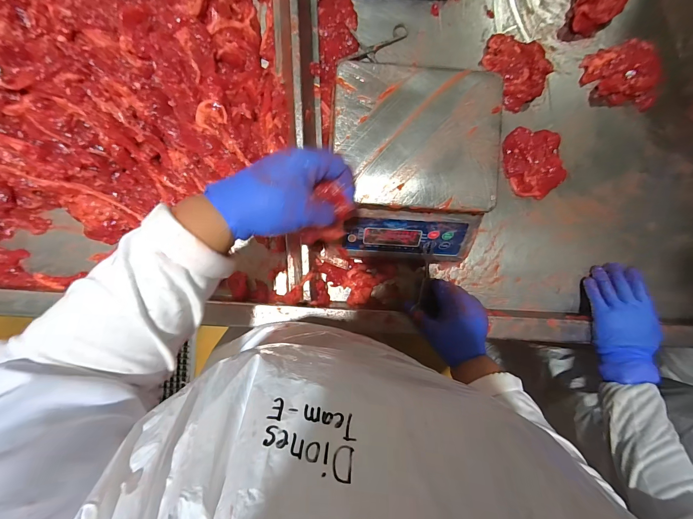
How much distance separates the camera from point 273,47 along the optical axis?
1.681ft

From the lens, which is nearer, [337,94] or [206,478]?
[206,478]

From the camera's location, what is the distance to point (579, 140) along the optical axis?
559mm

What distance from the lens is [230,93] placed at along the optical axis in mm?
481

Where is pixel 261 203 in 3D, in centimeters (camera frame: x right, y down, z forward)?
(-7.3, -4.8, 26.6)

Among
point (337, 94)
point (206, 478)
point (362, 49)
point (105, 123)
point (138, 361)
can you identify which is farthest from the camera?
point (362, 49)

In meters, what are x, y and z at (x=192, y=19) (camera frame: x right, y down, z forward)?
(-0.229, -0.357, 0.459)

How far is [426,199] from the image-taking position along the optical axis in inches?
16.28

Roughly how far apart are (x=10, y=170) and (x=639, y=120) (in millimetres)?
1055

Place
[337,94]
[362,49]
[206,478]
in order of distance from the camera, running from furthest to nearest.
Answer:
[362,49] → [337,94] → [206,478]

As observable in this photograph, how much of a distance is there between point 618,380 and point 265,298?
1.815 feet

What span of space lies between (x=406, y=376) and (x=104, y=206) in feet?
1.690

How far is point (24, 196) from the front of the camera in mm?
484

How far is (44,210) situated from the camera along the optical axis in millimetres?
503

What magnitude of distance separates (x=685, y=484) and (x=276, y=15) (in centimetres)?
84.7

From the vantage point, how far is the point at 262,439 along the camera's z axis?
0.548 feet

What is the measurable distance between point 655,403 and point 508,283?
240 mm

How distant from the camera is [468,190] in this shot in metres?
0.415

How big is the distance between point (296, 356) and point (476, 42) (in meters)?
0.608

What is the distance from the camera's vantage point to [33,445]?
0.575 feet

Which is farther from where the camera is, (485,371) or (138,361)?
(485,371)

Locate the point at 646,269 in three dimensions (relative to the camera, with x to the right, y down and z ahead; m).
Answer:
(0.559, 0.019, 0.575)

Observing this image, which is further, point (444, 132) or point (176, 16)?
point (176, 16)
